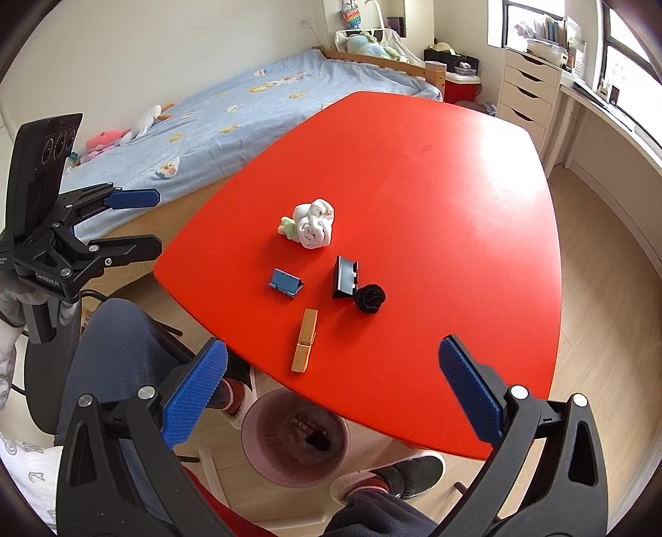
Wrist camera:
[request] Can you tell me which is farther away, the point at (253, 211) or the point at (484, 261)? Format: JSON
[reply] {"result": "point at (253, 211)"}
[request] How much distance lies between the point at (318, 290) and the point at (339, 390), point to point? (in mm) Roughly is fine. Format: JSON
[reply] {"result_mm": 103}
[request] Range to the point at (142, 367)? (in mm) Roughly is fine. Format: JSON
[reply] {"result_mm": 246}
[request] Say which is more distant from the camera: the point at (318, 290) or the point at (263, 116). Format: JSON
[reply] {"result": "point at (263, 116)"}
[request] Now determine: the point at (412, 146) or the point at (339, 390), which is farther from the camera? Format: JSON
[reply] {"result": "point at (412, 146)"}
